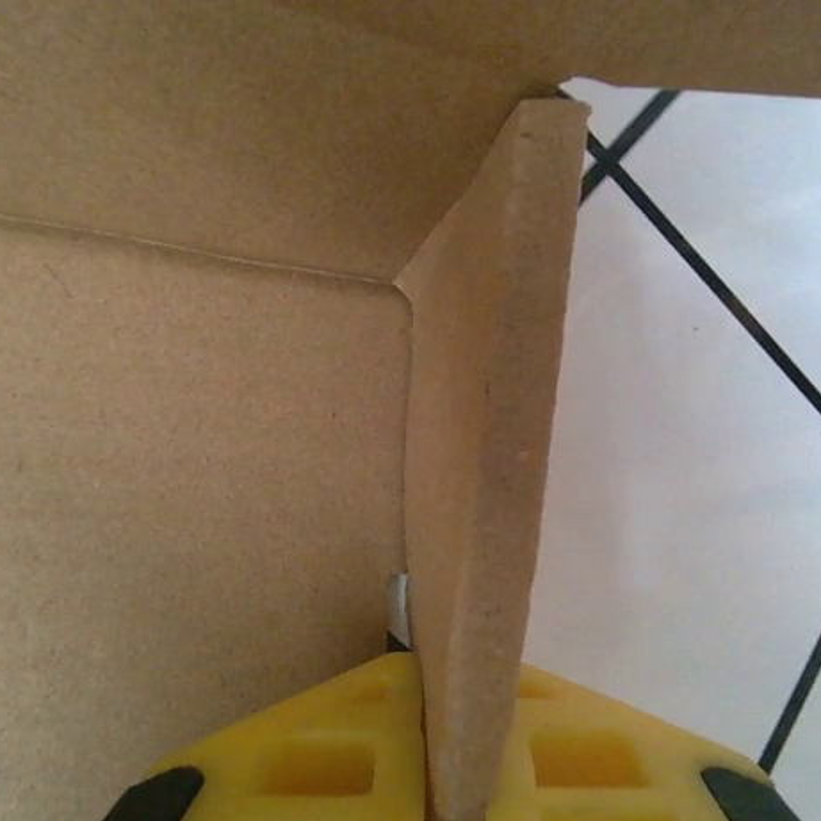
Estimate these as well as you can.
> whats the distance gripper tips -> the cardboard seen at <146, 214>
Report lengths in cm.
roughly 7.5 cm
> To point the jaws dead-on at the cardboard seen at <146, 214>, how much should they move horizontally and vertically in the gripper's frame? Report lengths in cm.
left: 4.0 cm, up: 5.7 cm
